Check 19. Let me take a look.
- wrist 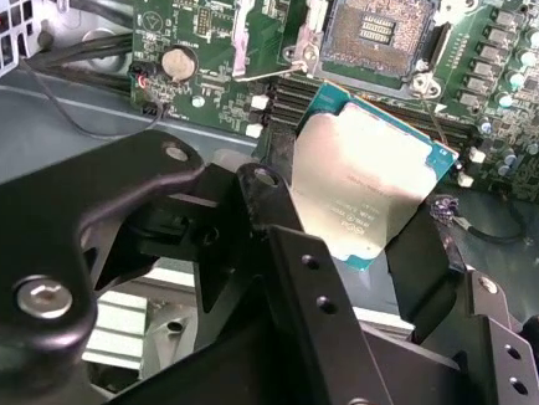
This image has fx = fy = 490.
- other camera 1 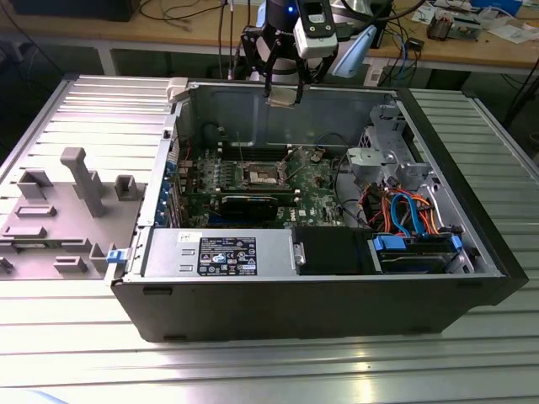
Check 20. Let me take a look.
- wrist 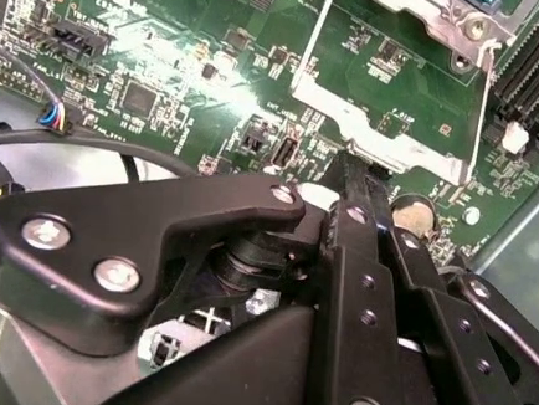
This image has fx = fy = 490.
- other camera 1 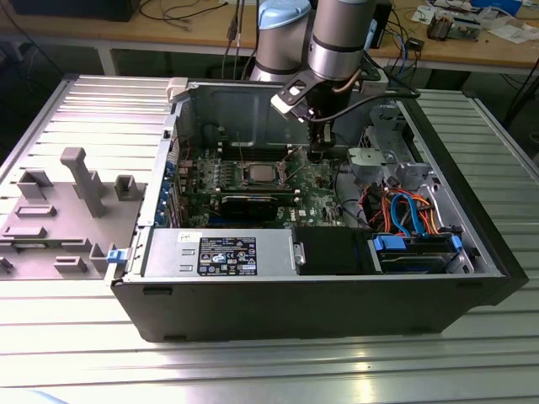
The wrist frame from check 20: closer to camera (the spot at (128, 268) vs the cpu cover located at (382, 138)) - the spot at (128, 268)
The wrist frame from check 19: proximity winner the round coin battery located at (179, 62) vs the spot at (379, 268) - the spot at (379, 268)
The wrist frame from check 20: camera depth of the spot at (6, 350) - 71mm
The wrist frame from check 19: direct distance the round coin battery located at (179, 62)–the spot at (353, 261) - 207mm
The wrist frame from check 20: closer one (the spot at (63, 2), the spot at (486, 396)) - the spot at (486, 396)
